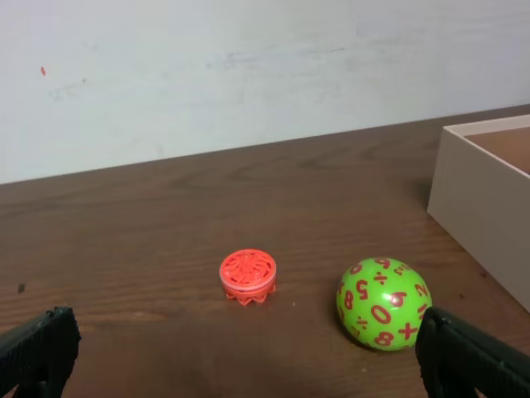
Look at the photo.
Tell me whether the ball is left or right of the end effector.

right

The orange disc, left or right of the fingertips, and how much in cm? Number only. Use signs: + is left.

-0.5

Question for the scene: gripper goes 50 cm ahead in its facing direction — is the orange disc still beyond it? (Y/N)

N

